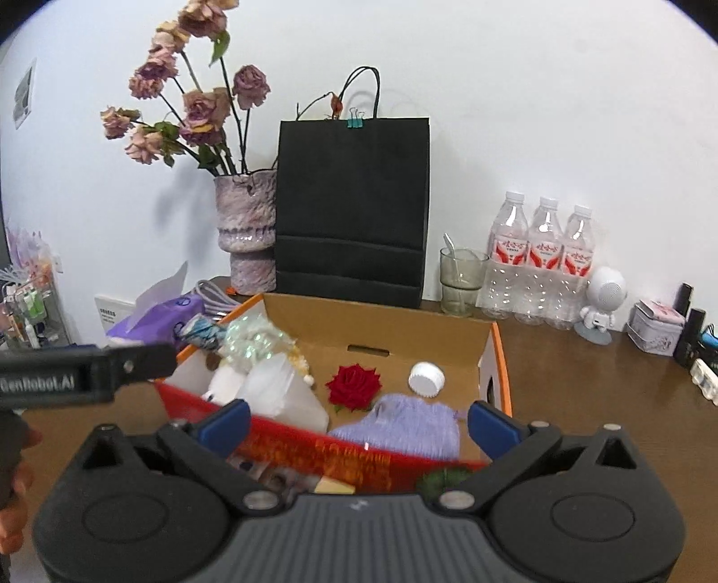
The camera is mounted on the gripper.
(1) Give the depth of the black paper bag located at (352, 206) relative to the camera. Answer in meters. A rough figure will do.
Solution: 0.50 meters
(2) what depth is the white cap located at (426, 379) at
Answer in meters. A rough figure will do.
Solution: 0.37 meters
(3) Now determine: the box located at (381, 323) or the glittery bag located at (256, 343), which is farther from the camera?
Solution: the box
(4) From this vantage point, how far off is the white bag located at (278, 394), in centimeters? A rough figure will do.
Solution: 27 centimeters
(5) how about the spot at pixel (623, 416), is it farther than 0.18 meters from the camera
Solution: yes
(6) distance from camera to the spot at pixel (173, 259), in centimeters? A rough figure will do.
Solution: 81 centimeters
